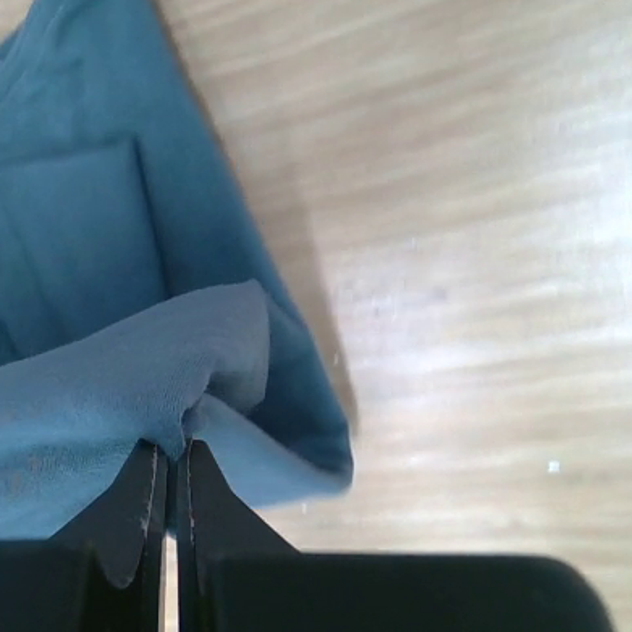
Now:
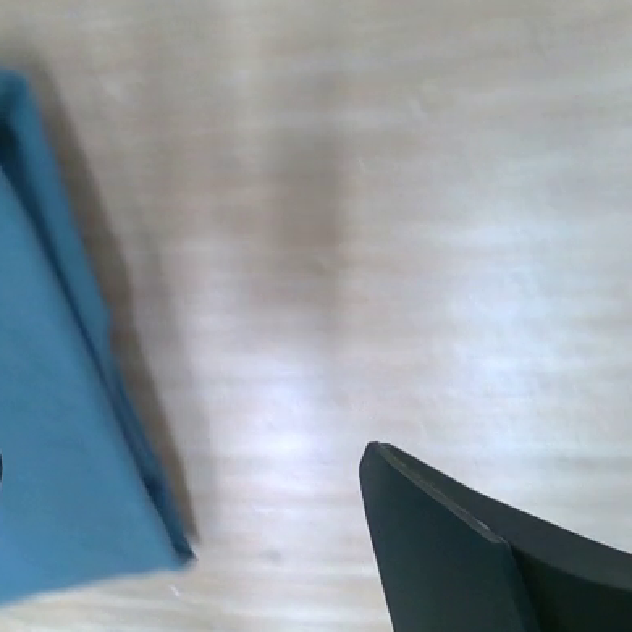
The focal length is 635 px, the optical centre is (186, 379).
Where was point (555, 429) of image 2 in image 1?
out of view
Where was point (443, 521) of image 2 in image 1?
on the gripper
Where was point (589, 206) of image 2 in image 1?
out of view
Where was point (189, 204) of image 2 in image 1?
out of view
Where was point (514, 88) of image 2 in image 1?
out of view
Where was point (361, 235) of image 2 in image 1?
out of view
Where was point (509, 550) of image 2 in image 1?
on the gripper
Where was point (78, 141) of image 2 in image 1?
out of view
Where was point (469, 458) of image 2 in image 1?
out of view
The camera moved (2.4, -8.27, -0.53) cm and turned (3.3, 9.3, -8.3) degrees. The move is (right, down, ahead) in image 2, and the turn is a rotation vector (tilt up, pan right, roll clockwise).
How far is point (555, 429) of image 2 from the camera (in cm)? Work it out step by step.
In image 1: out of view, so can't triangulate
Depth: about 22.9 cm
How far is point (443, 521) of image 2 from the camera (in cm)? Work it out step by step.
In image 1: it moves with the camera, so can't triangulate
Depth: about 10.3 cm
